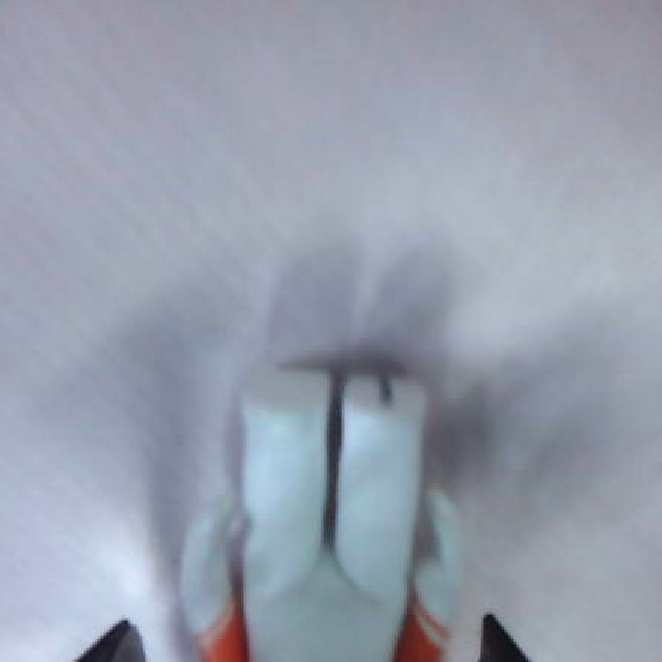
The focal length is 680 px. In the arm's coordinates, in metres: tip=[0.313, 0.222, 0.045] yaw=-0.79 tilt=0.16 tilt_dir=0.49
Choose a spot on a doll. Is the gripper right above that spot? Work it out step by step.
Doll: at (334, 513)
Where the gripper would land: (315, 626)
Gap right in the picture: about 0.003 m
Gap up in the picture: about 0.016 m
Picture right, in the arm's axes = (cos(yaw), sin(yaw)) = (cos(-0.79), sin(-0.79)) = (0.704, -0.710)
Picture up, in the arm's axes = (-sin(yaw), cos(yaw)) = (0.710, 0.704)
Move = gap right * picture right + gap up * picture up = 0.003 * (0.704, -0.710) + 0.016 * (0.710, 0.704) = (0.013, 0.009) m
New position = tip + move = (0.313, 0.222) + (0.013, 0.009) = (0.326, 0.231) m
Length of the move = sqrt(0.013^2 + 0.009^2) = 0.016 m
Lined up (within 0.02 m)? 0.016 < 0.02, so yes
